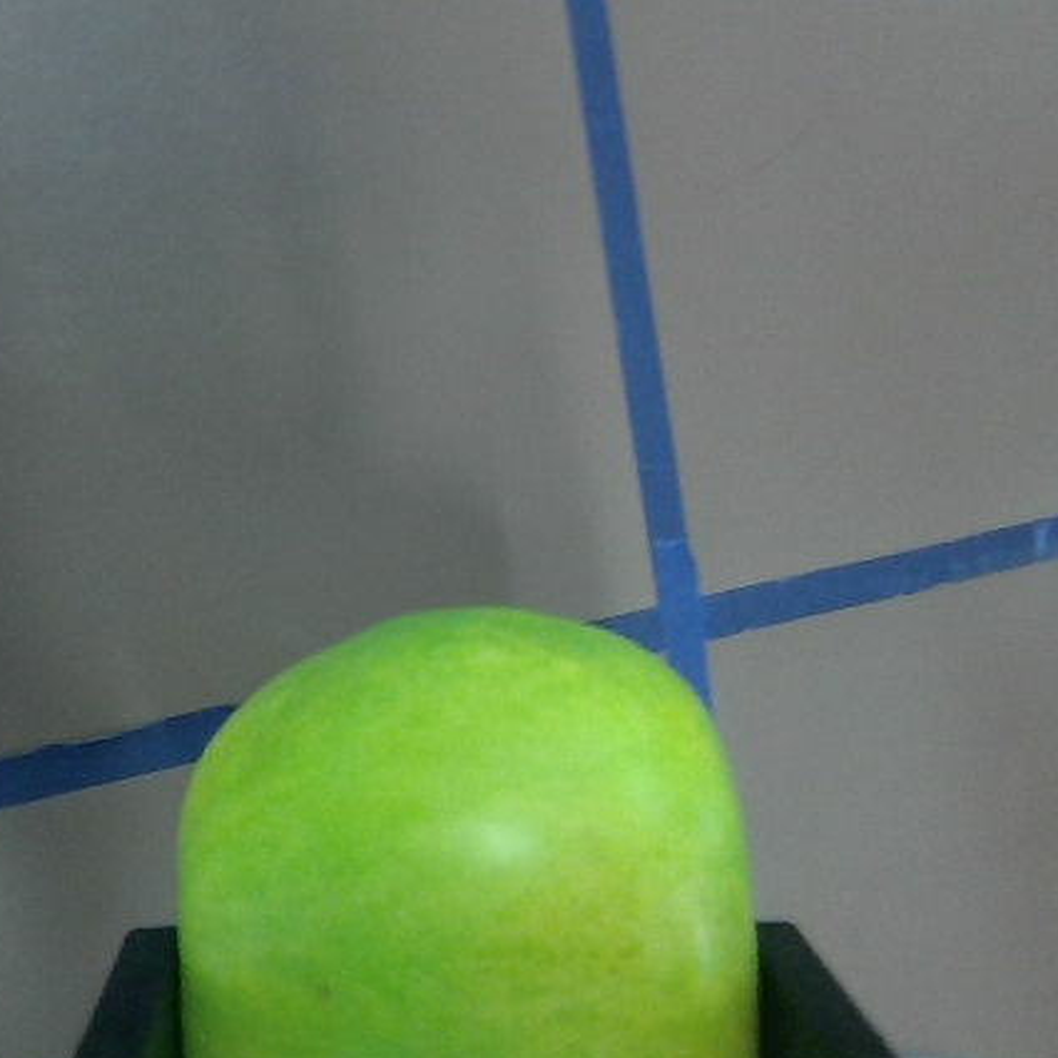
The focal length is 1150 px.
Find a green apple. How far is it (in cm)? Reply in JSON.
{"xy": [469, 912], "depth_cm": 12.3}
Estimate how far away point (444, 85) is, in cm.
24.1
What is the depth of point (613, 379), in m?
0.251
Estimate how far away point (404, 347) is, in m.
0.239
